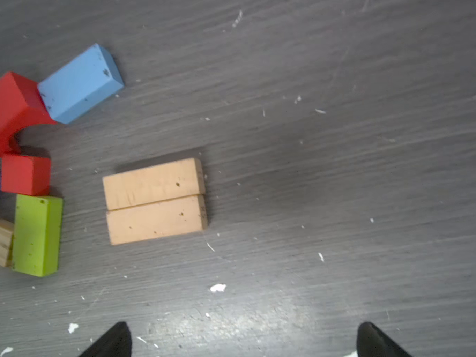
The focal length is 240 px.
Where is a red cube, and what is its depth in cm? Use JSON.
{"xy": [25, 172], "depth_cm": 19.5}
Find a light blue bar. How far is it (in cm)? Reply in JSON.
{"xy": [88, 80], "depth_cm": 17.9}
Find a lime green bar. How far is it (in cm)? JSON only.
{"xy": [37, 236], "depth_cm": 19.5}
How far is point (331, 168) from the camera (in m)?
0.163
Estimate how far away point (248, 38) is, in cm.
17.0
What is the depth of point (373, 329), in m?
0.083
